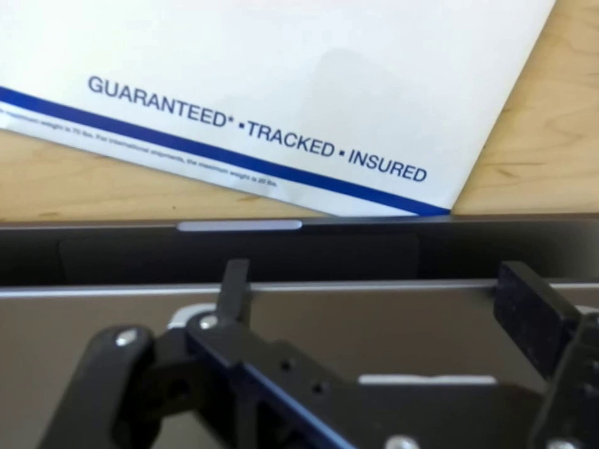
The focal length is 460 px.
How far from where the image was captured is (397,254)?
0.210 meters

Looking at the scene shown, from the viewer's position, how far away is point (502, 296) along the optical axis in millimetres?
156

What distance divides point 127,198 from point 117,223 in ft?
0.043

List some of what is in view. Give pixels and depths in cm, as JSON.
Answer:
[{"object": "lid", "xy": [38, 348], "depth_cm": 16.8}]

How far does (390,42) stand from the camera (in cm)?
18.2

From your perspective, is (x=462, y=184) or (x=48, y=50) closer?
(x=48, y=50)

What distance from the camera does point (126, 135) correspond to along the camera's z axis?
19.3 cm

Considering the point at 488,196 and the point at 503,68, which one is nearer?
the point at 503,68

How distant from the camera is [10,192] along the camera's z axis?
7.99 inches

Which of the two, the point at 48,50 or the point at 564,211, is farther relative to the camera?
the point at 564,211

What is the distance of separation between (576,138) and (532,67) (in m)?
0.040

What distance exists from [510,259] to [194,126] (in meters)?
0.155

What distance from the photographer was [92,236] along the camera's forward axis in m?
0.199

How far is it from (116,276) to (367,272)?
0.379 feet

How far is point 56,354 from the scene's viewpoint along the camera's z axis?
17.0 centimetres

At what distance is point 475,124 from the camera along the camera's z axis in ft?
0.649

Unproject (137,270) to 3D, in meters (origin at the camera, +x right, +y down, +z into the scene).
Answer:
(-0.074, 0.021, 0.206)

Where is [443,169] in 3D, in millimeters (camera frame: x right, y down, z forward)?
(64, -25, 206)
